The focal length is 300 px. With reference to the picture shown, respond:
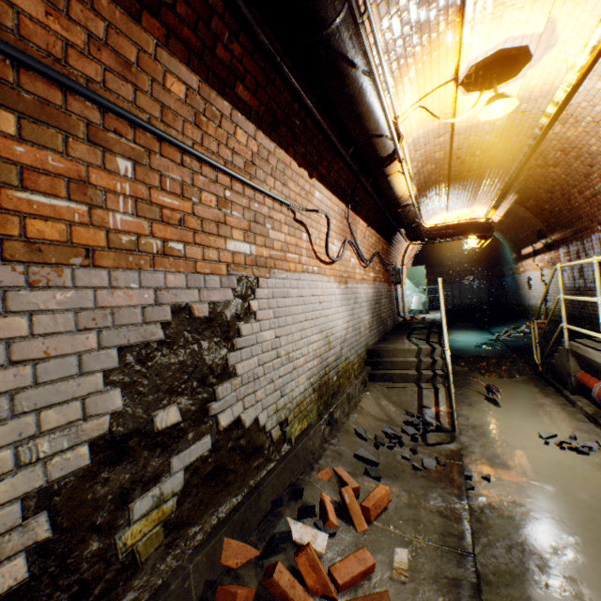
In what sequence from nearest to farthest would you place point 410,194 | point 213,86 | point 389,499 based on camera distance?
point 213,86 → point 389,499 → point 410,194

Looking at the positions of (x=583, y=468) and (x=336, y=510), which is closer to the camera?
(x=336, y=510)

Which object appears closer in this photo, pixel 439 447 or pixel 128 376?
pixel 128 376

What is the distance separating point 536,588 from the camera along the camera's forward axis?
1.99 metres

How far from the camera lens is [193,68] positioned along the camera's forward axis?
70.7 inches

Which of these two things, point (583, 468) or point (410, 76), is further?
point (410, 76)

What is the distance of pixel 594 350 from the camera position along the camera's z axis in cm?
409

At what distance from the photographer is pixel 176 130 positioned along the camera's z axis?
5.80 feet

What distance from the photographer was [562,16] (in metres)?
3.23

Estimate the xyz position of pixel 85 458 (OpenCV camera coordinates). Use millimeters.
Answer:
(-887, 654, 1242)

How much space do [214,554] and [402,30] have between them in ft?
15.3

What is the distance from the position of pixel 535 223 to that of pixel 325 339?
9173 mm

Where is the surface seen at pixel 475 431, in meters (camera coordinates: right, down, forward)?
(2.45, 1.83, 4.21)

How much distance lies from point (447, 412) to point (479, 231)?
23.3 ft

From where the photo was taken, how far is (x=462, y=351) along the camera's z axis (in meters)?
9.46

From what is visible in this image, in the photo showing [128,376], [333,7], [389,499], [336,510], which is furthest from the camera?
[389,499]

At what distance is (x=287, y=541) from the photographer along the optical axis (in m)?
2.01

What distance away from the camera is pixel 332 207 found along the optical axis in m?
4.25

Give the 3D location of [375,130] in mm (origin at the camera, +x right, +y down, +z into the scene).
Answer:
(709, -1618, 2854)

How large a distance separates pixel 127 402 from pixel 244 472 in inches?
45.7

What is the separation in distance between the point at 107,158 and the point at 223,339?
1.23 meters

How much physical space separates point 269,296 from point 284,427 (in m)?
1.22

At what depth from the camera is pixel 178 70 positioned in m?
1.72
